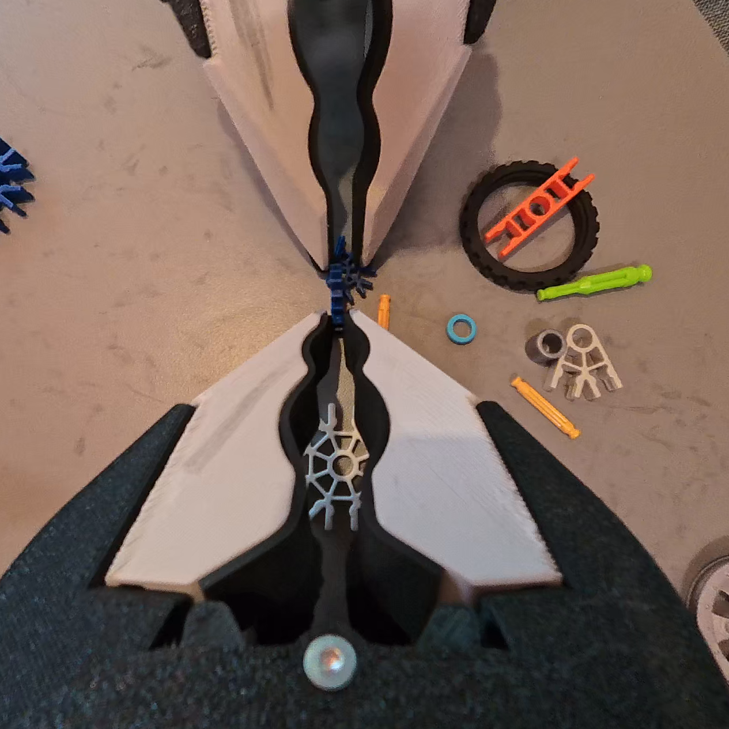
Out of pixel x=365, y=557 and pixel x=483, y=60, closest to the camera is pixel x=365, y=557.
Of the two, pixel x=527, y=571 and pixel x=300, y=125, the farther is pixel x=300, y=125.
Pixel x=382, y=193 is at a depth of 129 mm.
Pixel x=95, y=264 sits 152 mm from the camera.
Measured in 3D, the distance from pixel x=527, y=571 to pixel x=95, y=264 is 155 mm.
